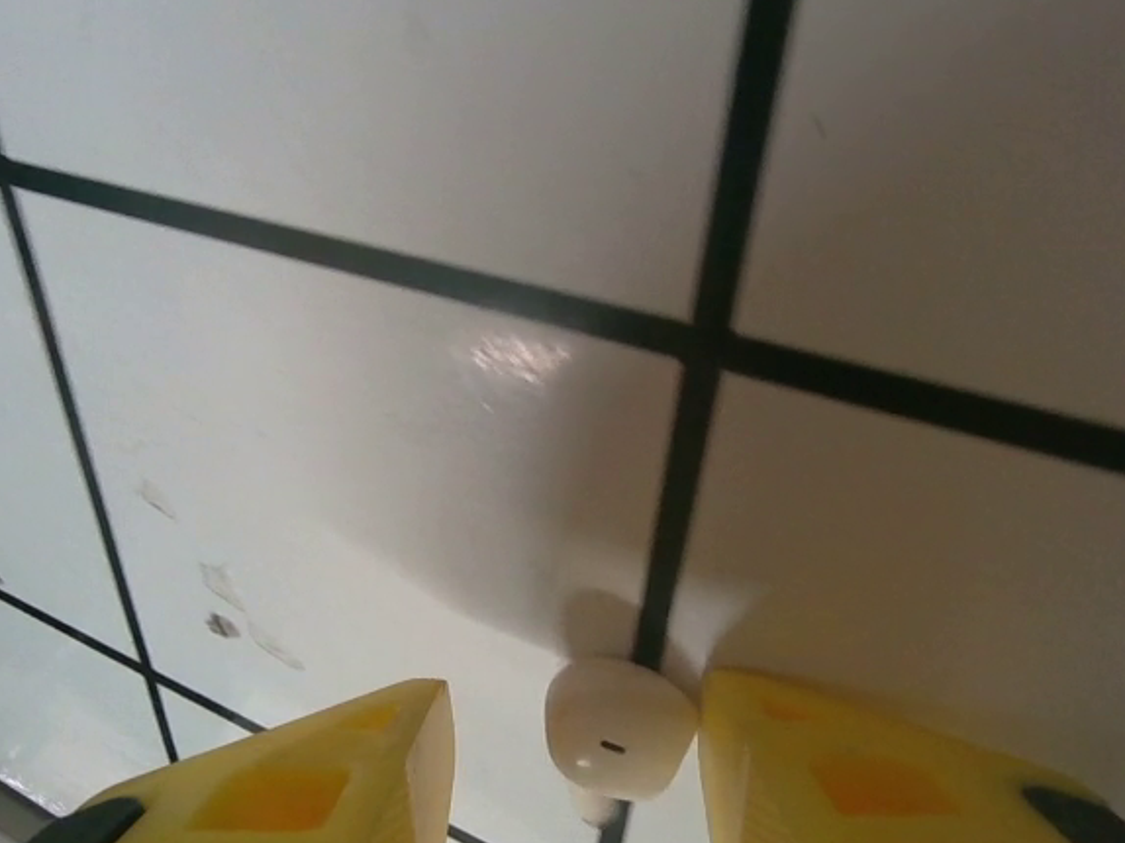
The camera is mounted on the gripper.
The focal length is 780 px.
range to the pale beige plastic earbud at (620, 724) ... 91mm.
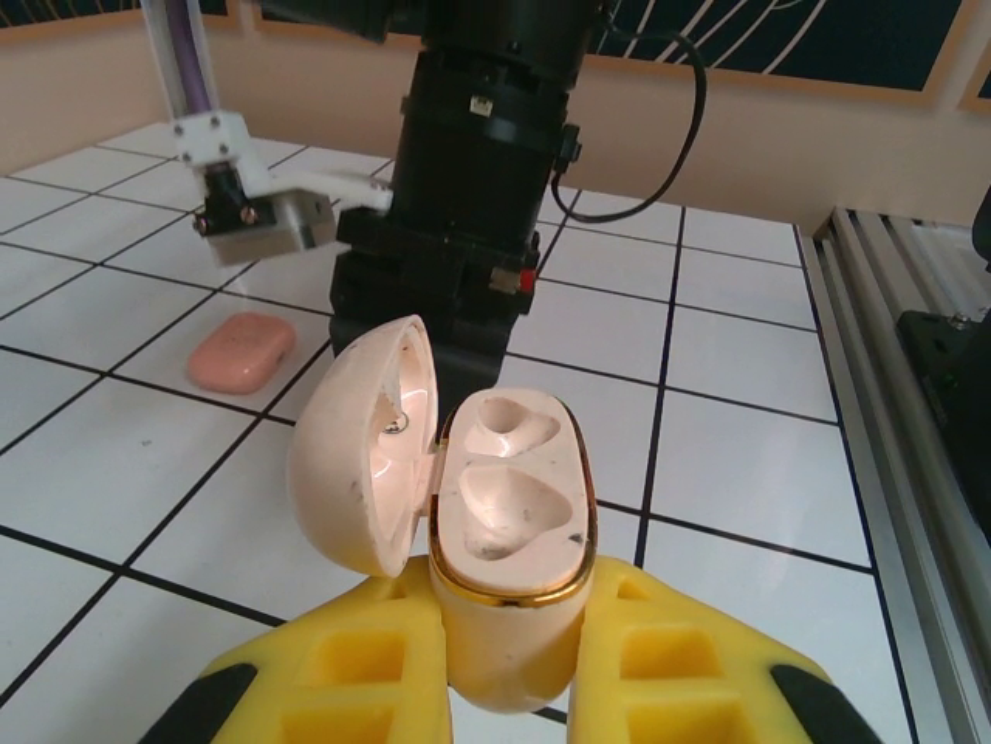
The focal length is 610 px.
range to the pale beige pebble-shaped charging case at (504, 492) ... 89mm.
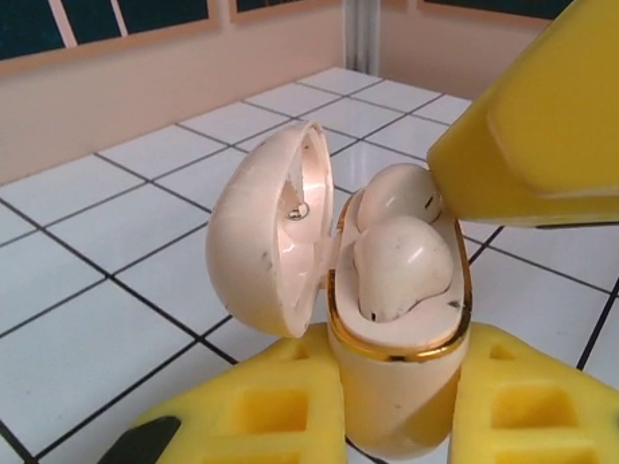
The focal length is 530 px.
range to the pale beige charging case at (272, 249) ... 70mm.
